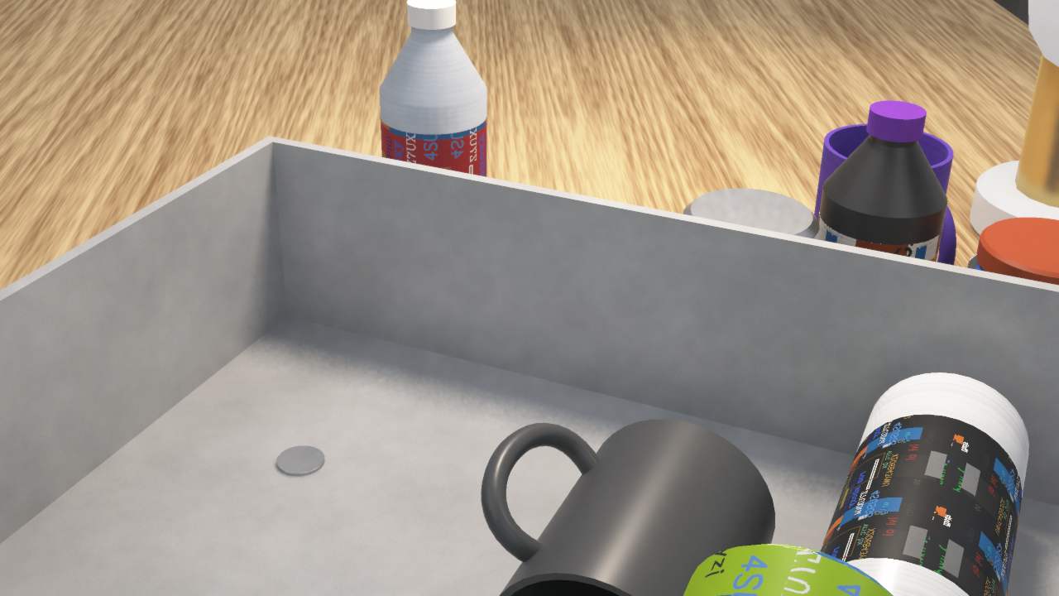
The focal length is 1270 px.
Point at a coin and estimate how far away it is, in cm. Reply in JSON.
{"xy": [300, 460], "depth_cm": 66.3}
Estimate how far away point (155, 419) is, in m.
0.697
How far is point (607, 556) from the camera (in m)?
0.470
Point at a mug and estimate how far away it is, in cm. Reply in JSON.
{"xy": [630, 510], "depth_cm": 49.4}
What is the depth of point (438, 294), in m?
0.745
